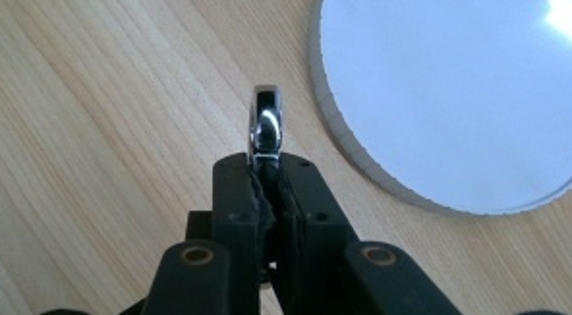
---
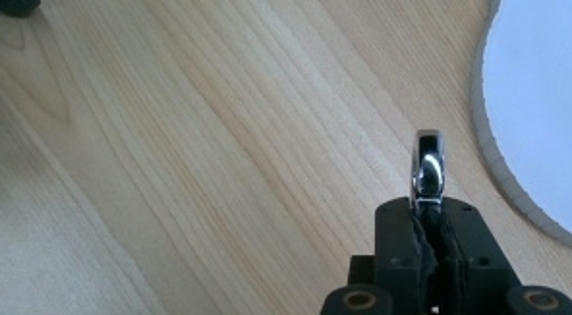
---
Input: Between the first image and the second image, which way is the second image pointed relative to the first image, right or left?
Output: left
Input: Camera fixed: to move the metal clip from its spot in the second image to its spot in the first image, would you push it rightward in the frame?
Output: no
